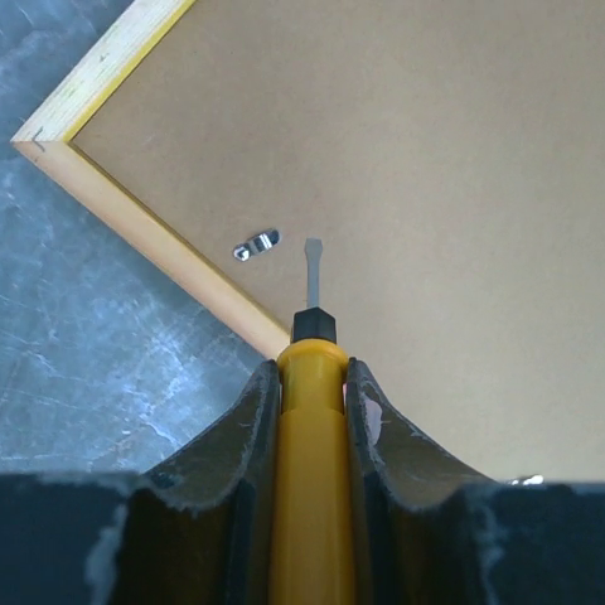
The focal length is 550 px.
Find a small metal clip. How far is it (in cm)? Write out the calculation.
Pixel: (259, 245)
Endpoints: (234, 256), (279, 233)
Apparent size = sqrt((279 - 234)^2 + (256 - 233)^2) = 51 px
Actual size ≈ 2.4 cm
Distance from the camera = focal length * actual size / apparent size = 550 * 2.4 / 51 = 25.9 cm
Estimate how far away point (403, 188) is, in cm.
27.1
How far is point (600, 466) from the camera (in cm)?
32.1
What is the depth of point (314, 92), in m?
0.255
